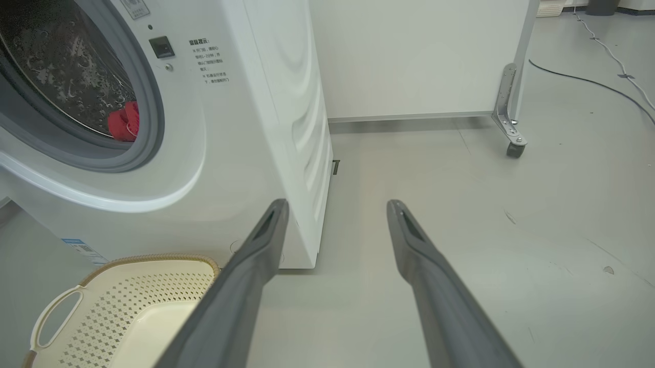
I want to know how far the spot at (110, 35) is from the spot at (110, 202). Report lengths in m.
0.317 metres.
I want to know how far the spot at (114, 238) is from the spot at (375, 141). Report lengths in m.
0.781 metres.
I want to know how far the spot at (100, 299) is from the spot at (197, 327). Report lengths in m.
0.582 metres.
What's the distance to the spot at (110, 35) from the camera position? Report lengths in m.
0.257 metres.
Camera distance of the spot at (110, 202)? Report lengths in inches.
17.6 inches.
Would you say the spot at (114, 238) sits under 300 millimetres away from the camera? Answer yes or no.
No.
